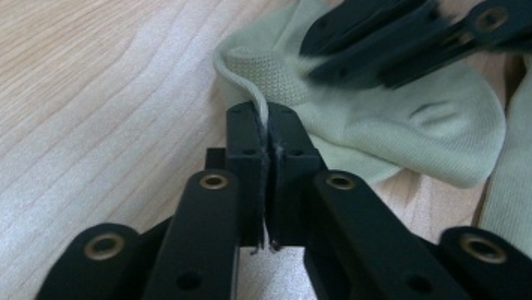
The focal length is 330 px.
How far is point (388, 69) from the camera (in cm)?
9.1
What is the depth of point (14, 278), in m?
0.09
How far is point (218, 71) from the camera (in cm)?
9.9
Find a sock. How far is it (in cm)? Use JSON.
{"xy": [424, 126], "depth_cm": 11.0}
